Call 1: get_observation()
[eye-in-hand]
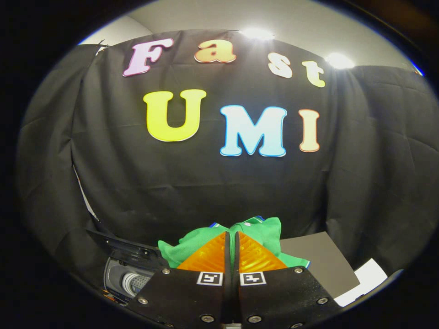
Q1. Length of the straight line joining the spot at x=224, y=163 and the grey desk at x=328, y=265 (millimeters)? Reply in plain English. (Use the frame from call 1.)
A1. I'd say 704 mm.

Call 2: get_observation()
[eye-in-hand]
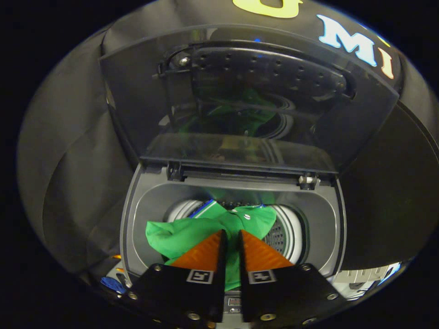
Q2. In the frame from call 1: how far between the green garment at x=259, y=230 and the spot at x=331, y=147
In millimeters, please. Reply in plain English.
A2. Best guess: 982 mm.

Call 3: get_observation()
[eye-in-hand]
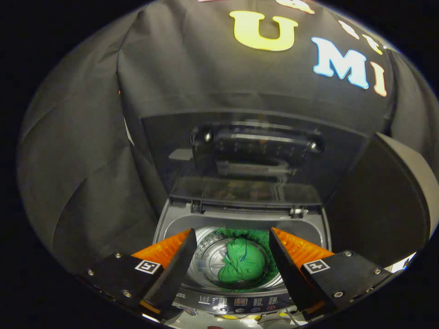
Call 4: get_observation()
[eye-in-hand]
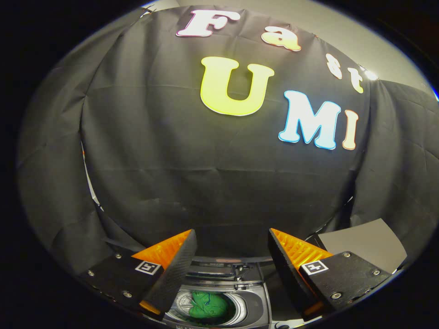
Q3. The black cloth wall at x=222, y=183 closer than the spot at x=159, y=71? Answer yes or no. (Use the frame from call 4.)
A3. no

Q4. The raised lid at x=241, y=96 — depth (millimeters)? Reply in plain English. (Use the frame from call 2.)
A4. The raised lid at x=241, y=96 sits about 126 mm away.

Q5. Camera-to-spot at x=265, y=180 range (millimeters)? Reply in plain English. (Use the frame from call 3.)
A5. Around 241 mm.

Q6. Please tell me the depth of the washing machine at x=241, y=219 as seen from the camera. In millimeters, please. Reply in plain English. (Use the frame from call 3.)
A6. Roughly 299 mm from the viewpoint.

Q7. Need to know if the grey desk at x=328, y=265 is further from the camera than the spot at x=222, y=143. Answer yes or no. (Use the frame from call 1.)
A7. no

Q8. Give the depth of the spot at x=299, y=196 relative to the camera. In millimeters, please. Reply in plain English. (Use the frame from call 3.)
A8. It's roughly 265 mm from the lens.

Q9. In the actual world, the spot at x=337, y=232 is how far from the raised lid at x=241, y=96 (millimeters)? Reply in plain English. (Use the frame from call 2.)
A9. About 281 mm.

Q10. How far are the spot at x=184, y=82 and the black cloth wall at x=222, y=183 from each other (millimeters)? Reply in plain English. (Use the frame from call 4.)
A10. ~537 mm

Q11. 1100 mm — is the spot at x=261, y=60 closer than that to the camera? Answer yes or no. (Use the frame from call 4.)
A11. yes

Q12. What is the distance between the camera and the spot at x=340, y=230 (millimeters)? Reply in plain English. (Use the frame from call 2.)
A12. Maybe 170 mm.

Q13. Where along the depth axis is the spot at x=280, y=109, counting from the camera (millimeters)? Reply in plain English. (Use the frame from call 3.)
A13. It's about 617 mm away.

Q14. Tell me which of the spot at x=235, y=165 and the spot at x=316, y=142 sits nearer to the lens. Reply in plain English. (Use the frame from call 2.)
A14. Pretty sure it's the spot at x=316, y=142.

